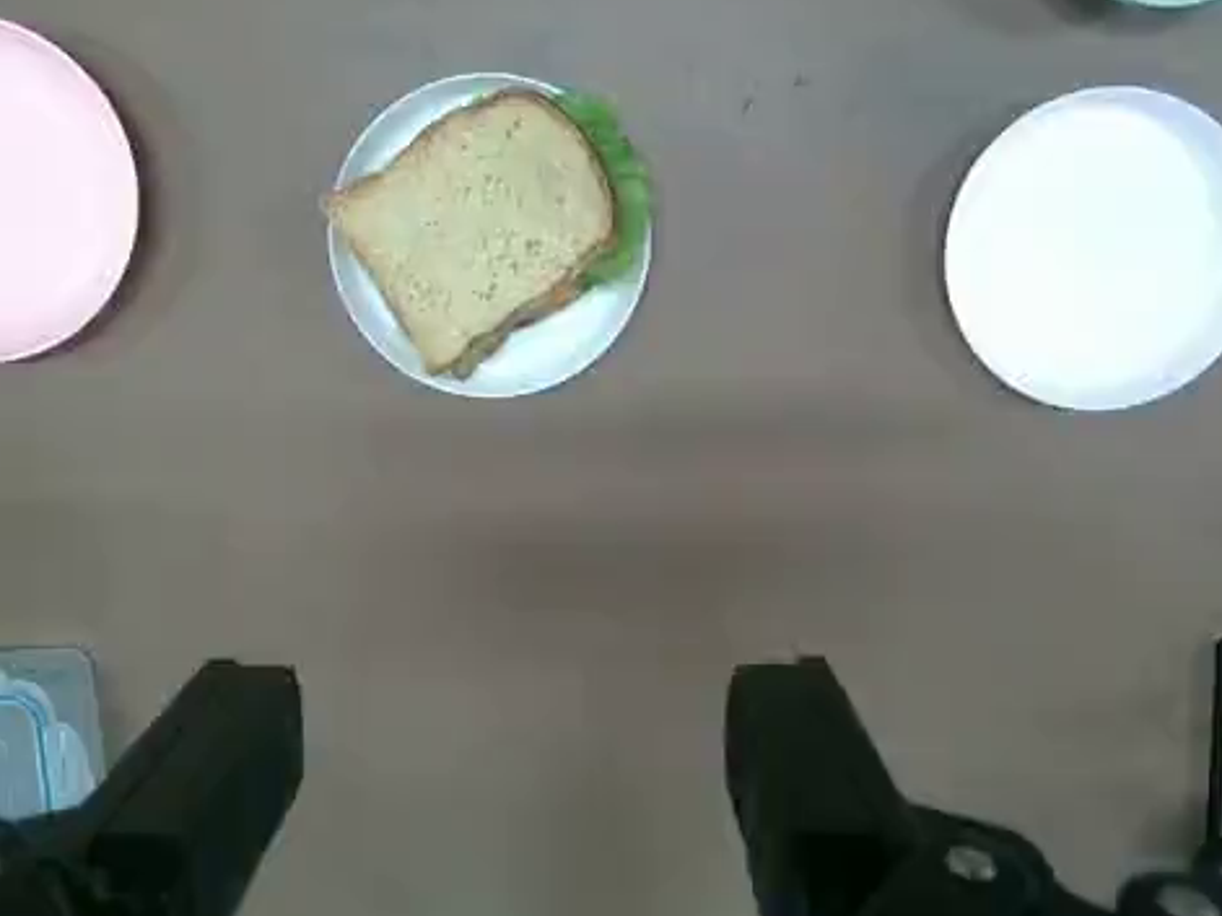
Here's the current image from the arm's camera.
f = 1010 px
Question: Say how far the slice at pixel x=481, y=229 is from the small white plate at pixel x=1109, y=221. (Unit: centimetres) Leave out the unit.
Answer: 36.2

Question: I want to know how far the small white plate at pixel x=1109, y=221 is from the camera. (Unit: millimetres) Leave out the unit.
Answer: 578

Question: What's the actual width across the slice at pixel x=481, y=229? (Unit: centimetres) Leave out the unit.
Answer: 13.7

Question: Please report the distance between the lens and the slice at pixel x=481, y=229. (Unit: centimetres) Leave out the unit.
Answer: 52.7

